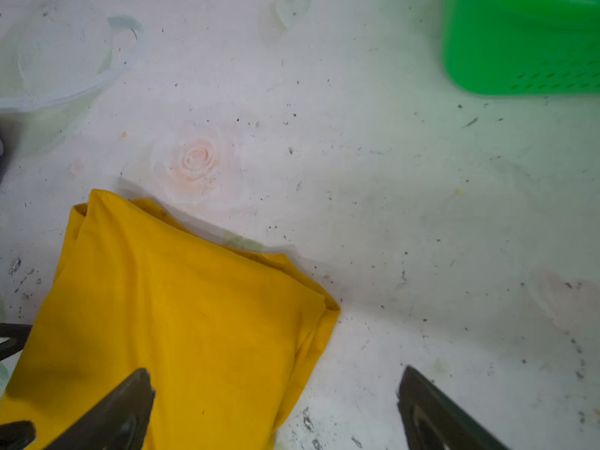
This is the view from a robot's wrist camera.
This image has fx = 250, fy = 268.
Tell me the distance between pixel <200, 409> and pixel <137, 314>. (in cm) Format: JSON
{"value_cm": 8.3}
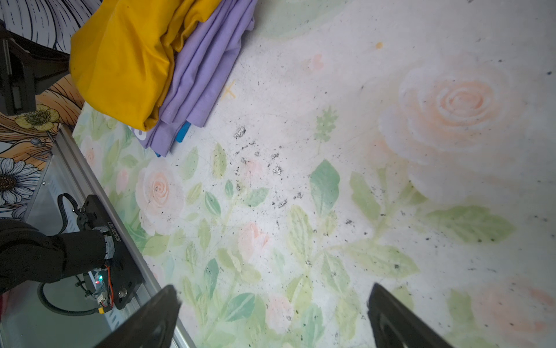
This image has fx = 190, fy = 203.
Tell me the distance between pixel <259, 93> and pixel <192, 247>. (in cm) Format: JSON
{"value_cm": 21.0}
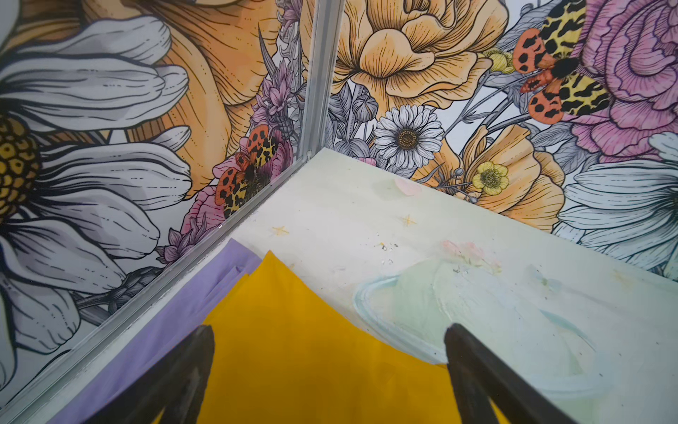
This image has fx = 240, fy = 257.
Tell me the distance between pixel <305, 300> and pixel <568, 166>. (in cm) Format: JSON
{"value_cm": 47.7}
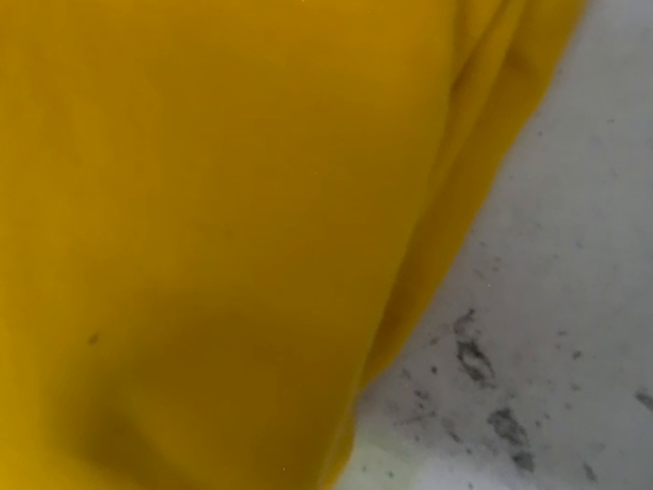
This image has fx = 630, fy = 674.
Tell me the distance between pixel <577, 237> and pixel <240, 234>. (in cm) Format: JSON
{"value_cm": 6.5}
